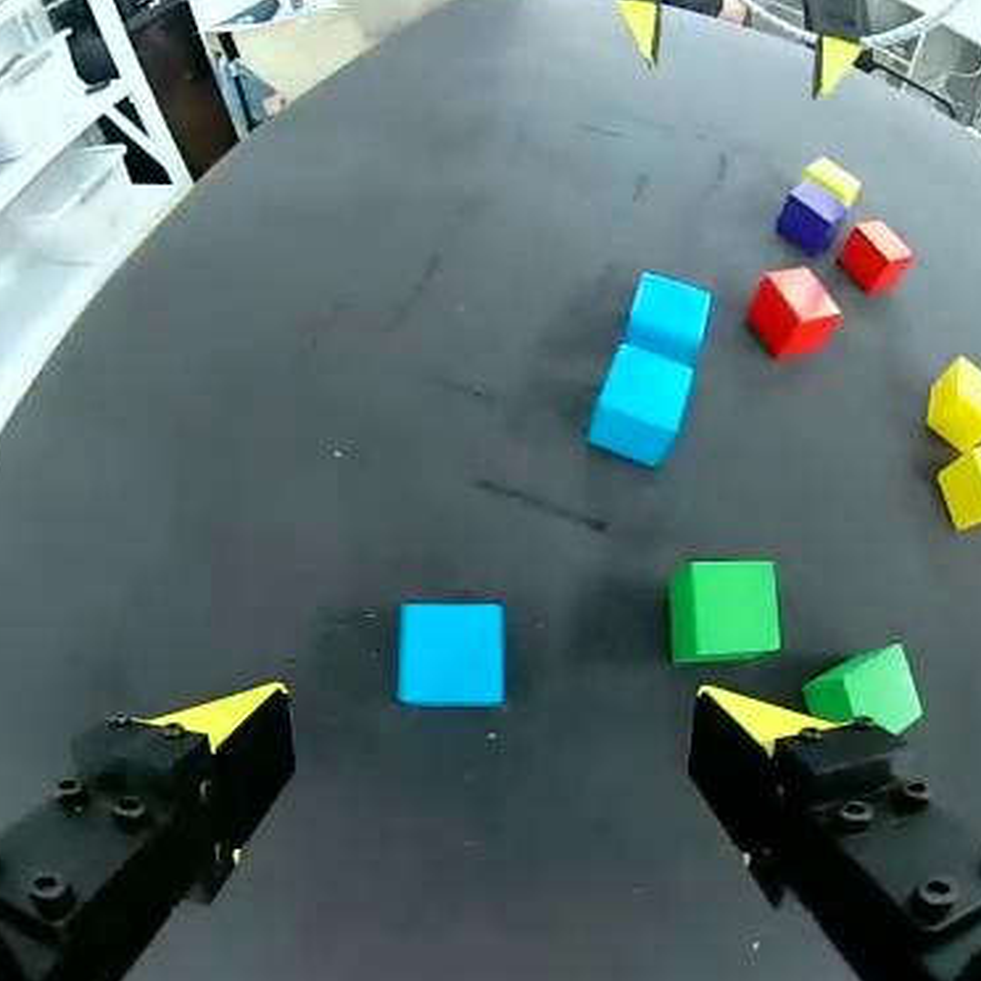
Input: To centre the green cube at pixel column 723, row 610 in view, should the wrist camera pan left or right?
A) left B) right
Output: B
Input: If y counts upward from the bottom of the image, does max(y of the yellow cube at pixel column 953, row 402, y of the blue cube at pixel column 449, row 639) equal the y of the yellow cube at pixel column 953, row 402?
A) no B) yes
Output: B
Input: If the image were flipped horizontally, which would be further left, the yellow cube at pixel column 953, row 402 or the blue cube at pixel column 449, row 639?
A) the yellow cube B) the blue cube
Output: A
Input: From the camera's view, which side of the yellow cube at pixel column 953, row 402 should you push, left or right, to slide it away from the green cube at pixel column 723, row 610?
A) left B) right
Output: A
